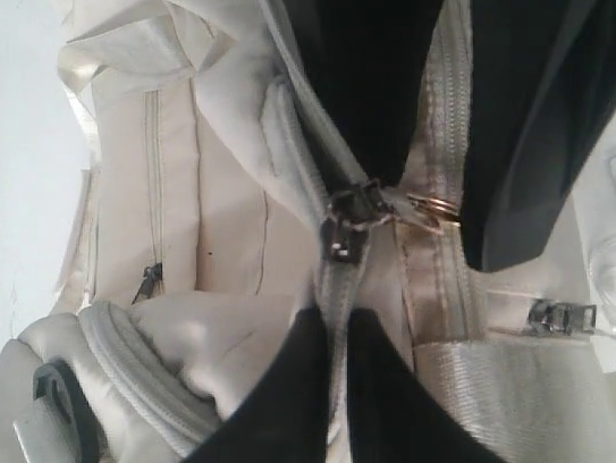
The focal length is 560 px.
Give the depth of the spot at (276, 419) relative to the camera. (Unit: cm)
7.8 cm
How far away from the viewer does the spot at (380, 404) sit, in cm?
8.1 cm
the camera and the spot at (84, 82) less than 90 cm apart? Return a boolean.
true
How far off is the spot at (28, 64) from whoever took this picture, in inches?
25.1 in
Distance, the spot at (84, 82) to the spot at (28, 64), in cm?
23.9 cm
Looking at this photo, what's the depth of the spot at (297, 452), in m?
0.071 m
